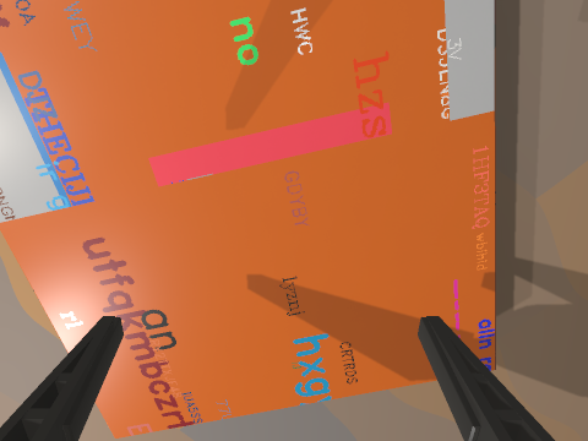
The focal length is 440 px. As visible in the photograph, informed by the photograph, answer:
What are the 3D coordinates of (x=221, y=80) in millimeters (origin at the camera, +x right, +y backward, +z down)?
(-24, -141, -45)

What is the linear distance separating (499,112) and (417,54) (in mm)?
58

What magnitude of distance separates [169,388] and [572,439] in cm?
23.8

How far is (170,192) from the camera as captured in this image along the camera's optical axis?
0.511 ft

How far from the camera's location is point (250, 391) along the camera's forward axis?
20.0 cm

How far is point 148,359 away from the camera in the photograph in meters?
0.188

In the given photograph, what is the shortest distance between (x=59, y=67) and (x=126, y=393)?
0.141 m

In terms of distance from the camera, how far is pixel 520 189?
19.7 centimetres

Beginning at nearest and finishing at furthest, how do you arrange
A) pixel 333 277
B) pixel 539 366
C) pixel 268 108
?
1. pixel 268 108
2. pixel 333 277
3. pixel 539 366

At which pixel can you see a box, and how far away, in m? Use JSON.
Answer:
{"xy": [233, 185], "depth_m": 0.157}

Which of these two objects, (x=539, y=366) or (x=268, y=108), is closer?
(x=268, y=108)

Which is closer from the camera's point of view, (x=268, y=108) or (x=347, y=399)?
(x=268, y=108)

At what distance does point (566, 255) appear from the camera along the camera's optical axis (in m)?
0.214

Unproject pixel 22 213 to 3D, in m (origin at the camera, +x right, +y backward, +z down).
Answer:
(-0.099, -0.154, -0.002)

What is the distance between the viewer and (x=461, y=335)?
0.639 feet

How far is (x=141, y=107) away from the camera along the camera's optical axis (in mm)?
142

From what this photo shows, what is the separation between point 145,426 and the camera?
8.08 inches
